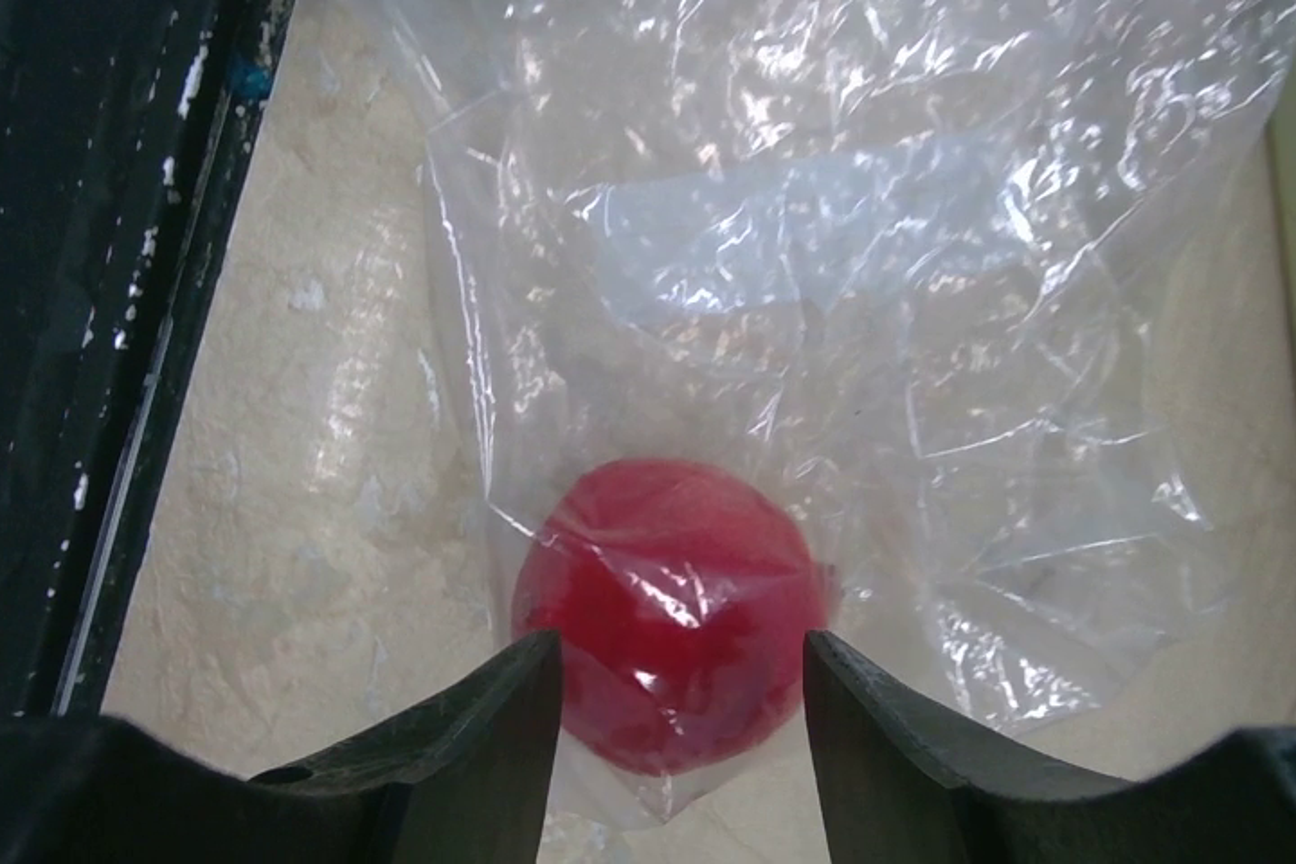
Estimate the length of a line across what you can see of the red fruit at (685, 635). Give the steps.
Actual size ~ 7.1 cm
Opposite edges: (598, 468), (744, 749)
Size in pixels = sqrt((744 - 598)**2 + (749 - 468)**2) = 317 px
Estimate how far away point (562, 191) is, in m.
0.215
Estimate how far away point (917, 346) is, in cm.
22.9
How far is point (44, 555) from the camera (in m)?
0.211
